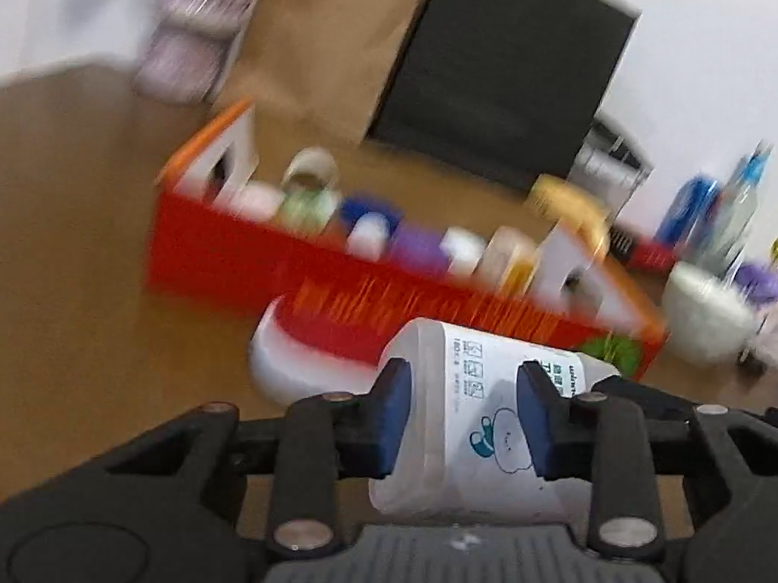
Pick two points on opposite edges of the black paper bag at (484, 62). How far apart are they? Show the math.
Actual size ≈ 26.3 cm
Edges: (407, 29), (596, 111)
Size in the image = √((596 - 407)² + (111 - 29)²) = 206 px
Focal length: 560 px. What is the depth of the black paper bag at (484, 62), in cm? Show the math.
Depth = focal length × actual size / size in the image = 560 × 26.3 / 206 = 71.5 cm
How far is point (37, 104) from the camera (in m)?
0.416
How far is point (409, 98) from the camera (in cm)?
66.5
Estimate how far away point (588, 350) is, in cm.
34.2
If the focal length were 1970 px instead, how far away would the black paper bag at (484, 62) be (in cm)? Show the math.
Depth = focal length × actual size / size in the image = 1970 × 26.3 / 206 = 251.5 cm
